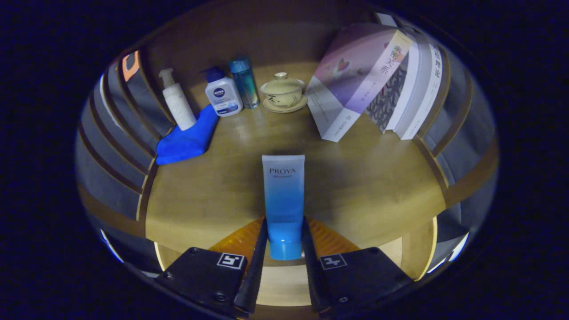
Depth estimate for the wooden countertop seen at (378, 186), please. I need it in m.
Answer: 0.15 m.
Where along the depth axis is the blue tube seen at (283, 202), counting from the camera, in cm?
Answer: 12 cm.
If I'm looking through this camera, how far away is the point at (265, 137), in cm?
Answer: 23 cm.
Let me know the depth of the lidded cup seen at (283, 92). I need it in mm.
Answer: 216 mm.
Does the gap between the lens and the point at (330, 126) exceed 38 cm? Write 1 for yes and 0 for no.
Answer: 0
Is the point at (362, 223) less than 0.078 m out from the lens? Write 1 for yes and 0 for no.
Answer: 0
